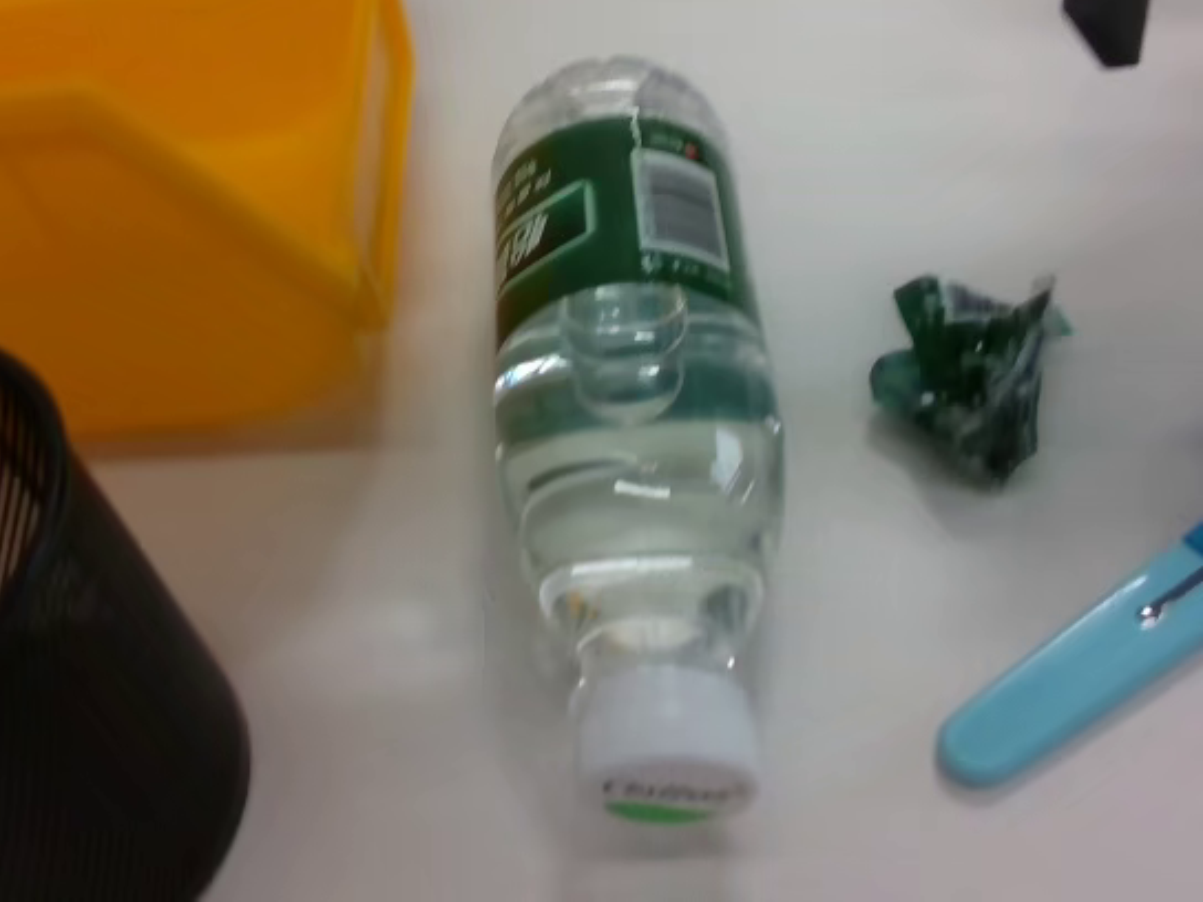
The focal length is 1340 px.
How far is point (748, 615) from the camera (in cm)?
25.1
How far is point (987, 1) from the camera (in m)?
0.407
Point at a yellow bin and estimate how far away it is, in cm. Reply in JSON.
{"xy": [213, 7], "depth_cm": 37.8}
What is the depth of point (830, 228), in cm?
35.8
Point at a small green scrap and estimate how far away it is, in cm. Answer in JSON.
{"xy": [965, 383], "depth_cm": 29.6}
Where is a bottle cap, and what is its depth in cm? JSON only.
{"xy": [664, 757], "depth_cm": 22.6}
